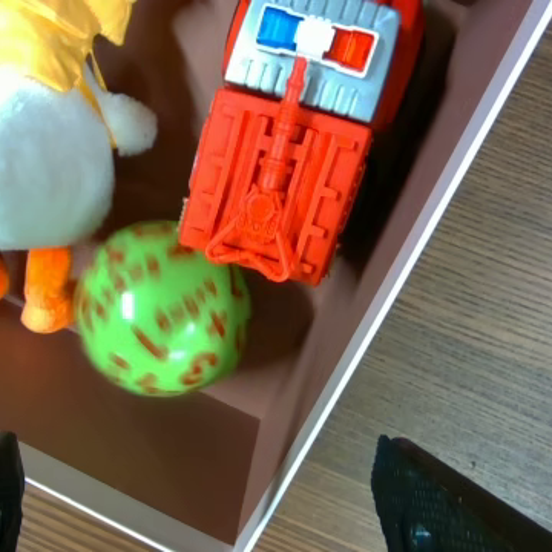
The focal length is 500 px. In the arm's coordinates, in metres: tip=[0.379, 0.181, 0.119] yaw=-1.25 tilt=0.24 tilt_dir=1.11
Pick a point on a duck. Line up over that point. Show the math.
Duck: at (8, 138)
Going straight down, the gripper lands at: (250, 319)
Gap right in the image: about -0.071 m
Gap up in the image: about 0.058 m
Image right, in the arm's axes = (cos(yaw), sin(yaw)) = (cos(-1.25), sin(-1.25)) = (0.315, -0.949)
Image up, in the arm's axes = (-sin(yaw), cos(yaw)) = (0.949, 0.315)
Move = gap right * image right + gap up * image up = -0.071 * (0.315, -0.949) + 0.058 * (0.949, 0.315) = (0.033, 0.086) m
Target = tip + move = (0.379, 0.181) + (0.033, 0.086) = (0.412, 0.267) m
Distance to move = sqrt(0.033^2 + 0.086^2) = 0.092 m
Lined up to begin with (within 0.02 m)? 0.092 >= 0.02, so no
